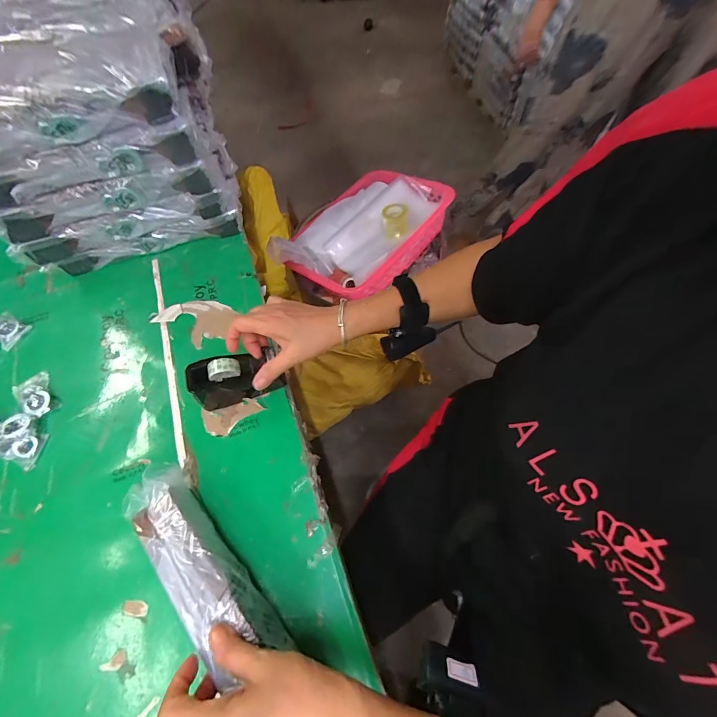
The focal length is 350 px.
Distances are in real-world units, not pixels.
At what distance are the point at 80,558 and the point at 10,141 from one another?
1.617ft

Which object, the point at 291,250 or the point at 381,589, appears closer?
the point at 381,589

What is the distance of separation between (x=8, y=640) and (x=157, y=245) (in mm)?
534

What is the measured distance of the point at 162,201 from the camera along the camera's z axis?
512 mm

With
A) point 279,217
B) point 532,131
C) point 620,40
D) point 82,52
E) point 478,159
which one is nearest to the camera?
point 82,52

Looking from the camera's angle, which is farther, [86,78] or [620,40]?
[620,40]

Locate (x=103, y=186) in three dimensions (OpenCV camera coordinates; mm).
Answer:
(-350, -235, 472)

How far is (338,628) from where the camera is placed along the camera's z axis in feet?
1.201

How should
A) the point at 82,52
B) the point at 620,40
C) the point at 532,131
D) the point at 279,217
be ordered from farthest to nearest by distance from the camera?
the point at 279,217 → the point at 532,131 → the point at 620,40 → the point at 82,52

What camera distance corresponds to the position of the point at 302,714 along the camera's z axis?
0.244 meters

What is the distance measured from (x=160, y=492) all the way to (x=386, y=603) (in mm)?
352

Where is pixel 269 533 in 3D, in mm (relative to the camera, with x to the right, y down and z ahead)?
(-104, 206, 405)

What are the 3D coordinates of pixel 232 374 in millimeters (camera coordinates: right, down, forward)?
(-158, 21, 434)

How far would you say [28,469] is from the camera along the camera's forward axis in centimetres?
44.1

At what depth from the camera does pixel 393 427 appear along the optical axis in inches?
41.71

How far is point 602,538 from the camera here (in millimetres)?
221

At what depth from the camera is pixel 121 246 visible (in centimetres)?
55.6

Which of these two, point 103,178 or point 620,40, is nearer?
point 103,178

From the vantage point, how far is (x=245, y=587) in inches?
13.76

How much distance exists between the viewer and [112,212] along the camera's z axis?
50.3cm

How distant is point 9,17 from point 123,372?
0.505 meters

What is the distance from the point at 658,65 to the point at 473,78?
97.3 centimetres

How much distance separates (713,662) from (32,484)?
0.641 m
